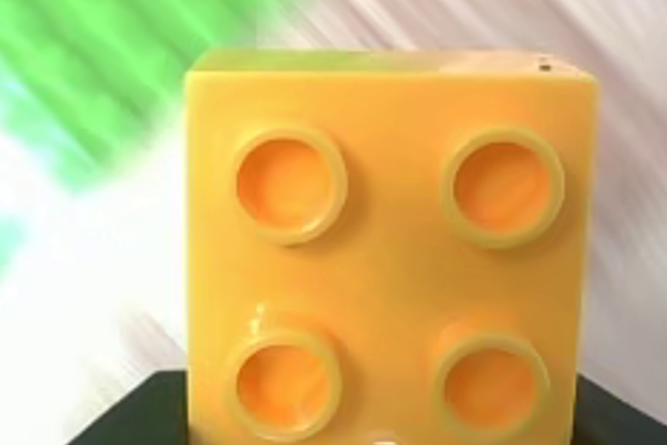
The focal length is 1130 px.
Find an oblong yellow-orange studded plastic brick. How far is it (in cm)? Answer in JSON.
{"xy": [386, 389], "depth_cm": 9.3}
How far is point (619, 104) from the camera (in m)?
0.26
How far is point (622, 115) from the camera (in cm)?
25.8
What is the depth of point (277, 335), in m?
0.09
